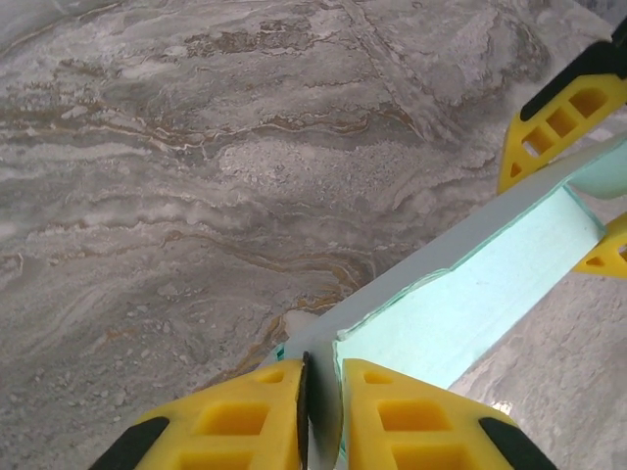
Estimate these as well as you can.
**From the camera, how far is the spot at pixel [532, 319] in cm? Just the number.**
25.8

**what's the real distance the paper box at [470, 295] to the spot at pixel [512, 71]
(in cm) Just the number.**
35.7

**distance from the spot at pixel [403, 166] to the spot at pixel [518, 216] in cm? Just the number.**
15.6

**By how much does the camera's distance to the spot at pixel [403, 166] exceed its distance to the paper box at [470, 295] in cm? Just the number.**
16.5

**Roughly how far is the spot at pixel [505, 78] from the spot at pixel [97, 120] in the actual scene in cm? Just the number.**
37.0

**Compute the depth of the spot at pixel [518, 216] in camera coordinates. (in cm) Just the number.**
14.8

